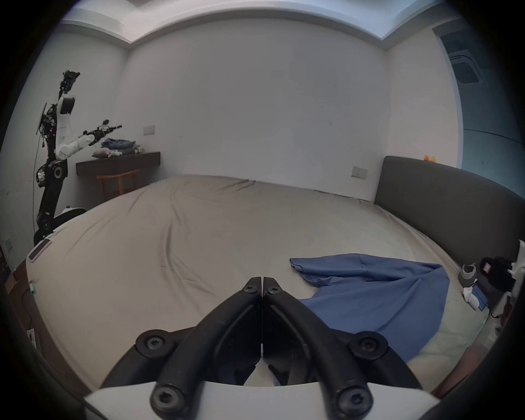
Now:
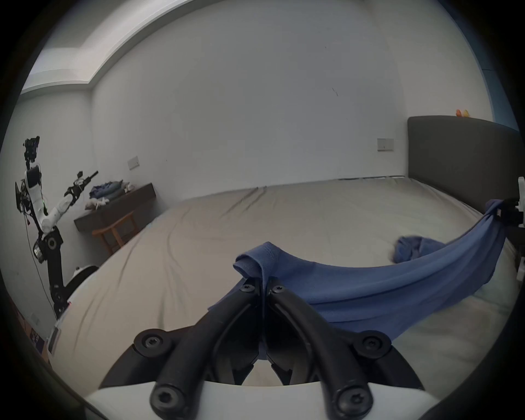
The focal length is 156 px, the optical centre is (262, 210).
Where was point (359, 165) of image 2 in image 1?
[333, 183]
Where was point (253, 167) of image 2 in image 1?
[249, 163]
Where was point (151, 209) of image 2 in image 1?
[152, 174]
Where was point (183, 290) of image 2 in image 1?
[188, 220]
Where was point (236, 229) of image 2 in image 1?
[229, 198]
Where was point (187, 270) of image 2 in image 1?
[190, 211]
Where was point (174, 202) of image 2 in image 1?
[174, 174]
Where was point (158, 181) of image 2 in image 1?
[166, 151]
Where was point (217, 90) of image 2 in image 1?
[240, 95]
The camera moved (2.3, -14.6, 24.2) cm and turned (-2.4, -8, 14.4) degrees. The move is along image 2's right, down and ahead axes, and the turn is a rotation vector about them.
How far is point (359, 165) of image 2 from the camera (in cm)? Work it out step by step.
Match in image 1: (333, 183)
Lens distortion: too large to triangulate
Depth ≈ 97.2 cm
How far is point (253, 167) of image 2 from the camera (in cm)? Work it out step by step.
Match in image 1: (249, 163)
Lens distortion: small
With the camera's turn undone = (249, 163) rotated by (2.4, 8, -14.4) degrees = (258, 158)
Parallax in y = 158 - 167 = -9 px, too small to triangulate
Depth ≈ 106.0 cm
